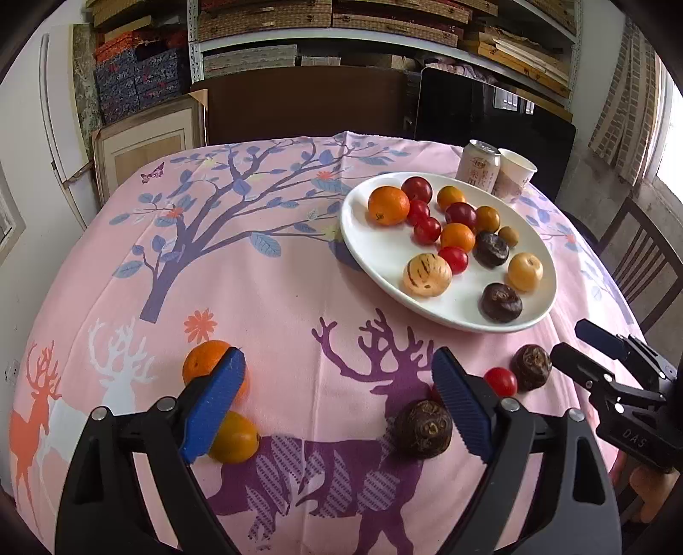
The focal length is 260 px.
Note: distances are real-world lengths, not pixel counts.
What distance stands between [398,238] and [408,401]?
17.0cm

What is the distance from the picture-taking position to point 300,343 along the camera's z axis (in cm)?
19.7

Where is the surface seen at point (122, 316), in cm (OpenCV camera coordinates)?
(-21.4, 3.4, 19.5)

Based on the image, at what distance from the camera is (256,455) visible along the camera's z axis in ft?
0.46

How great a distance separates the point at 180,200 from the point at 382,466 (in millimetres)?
403

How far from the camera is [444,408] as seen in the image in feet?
0.49

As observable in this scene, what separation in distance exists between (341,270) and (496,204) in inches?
9.75

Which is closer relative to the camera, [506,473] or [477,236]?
[506,473]

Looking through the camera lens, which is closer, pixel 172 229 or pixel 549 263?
pixel 549 263

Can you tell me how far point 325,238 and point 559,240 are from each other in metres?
0.37

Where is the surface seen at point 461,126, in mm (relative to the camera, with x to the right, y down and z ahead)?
(516, -647, 868)

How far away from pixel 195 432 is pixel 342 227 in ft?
0.67

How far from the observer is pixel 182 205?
1.039ft

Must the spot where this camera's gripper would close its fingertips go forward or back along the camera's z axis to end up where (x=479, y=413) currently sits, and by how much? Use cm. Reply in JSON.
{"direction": "back", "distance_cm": 6.3}

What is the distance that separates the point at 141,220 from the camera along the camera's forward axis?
29.4cm

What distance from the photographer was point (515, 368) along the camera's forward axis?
17.6 centimetres

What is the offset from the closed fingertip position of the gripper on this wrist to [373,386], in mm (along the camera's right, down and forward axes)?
(26, 40, 46)

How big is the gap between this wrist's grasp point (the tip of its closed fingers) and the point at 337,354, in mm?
65

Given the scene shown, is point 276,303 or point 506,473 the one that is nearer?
point 506,473

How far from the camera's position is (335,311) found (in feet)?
0.72

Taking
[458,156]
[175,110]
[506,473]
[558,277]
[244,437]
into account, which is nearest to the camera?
[506,473]

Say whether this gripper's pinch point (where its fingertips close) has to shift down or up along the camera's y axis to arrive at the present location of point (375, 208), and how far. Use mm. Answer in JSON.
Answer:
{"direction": "up", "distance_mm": 112}

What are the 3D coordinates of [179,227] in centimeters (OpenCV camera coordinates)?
(-20.1, -6.8, 28.6)

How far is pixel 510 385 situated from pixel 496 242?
16.5 cm

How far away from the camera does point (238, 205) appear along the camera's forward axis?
0.31 metres

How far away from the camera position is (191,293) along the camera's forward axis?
22.1cm

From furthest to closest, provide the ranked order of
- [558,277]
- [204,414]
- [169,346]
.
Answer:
[558,277] > [169,346] > [204,414]
